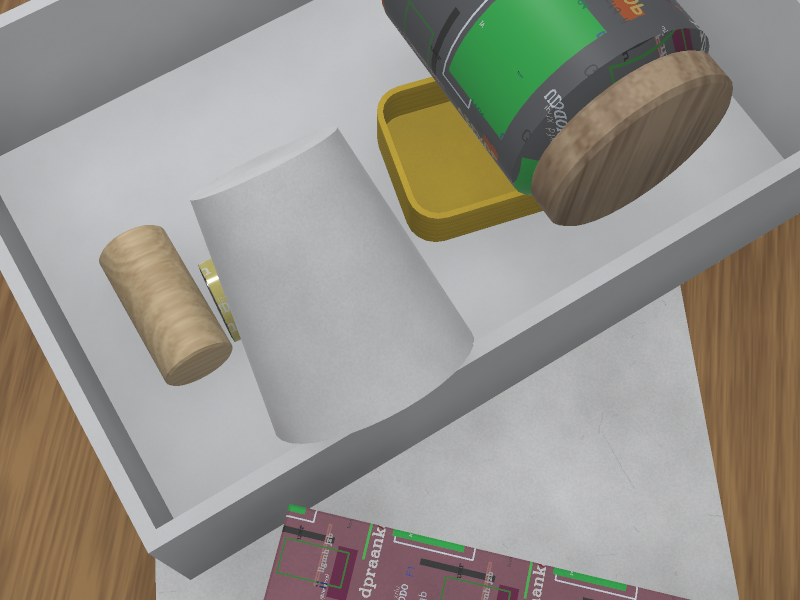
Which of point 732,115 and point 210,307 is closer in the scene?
point 210,307

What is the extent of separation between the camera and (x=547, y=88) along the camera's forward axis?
35.4 centimetres

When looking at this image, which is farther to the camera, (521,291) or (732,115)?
(732,115)

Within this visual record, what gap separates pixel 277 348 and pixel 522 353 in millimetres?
96

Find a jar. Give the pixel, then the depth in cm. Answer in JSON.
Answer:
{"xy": [573, 91], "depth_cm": 35.0}

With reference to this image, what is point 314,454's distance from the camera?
1.099 feet

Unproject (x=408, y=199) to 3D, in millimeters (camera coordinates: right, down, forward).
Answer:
(3, -39, 421)

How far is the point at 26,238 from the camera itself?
0.44 metres

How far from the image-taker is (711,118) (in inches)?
15.16

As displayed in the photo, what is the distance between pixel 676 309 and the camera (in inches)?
17.07

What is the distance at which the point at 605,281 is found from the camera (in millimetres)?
357

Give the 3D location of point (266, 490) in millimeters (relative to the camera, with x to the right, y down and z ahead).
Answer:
(-42, 60, 340)

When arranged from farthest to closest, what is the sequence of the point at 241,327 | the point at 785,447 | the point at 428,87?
the point at 428,87 → the point at 785,447 → the point at 241,327

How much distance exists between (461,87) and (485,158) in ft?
0.23

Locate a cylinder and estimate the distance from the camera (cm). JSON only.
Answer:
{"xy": [165, 305], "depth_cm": 39.8}

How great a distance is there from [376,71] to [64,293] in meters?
0.16

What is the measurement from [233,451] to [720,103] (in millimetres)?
219

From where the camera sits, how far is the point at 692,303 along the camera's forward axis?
17.12 inches

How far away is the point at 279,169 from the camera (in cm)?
31.3
